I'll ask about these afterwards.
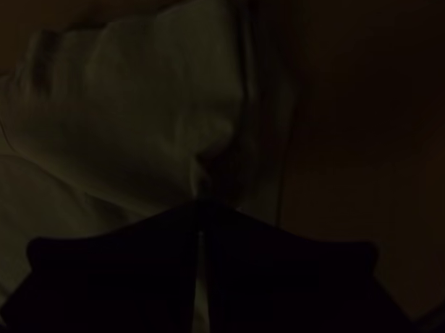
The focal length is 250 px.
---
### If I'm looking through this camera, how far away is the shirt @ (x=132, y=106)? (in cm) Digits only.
12.5

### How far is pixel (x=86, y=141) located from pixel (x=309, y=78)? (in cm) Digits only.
13.6

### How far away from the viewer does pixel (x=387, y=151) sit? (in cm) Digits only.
13.0

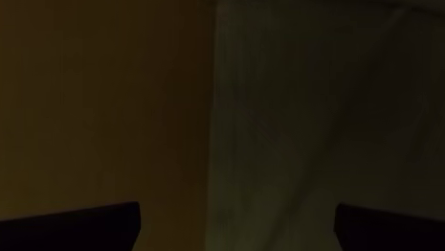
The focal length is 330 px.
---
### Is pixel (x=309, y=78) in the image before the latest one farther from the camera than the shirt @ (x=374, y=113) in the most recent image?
no

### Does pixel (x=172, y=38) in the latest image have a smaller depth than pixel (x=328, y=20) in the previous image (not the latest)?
no

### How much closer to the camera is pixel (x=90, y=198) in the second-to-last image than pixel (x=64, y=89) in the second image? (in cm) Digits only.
10.0

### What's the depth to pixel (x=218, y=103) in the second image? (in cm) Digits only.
24.1

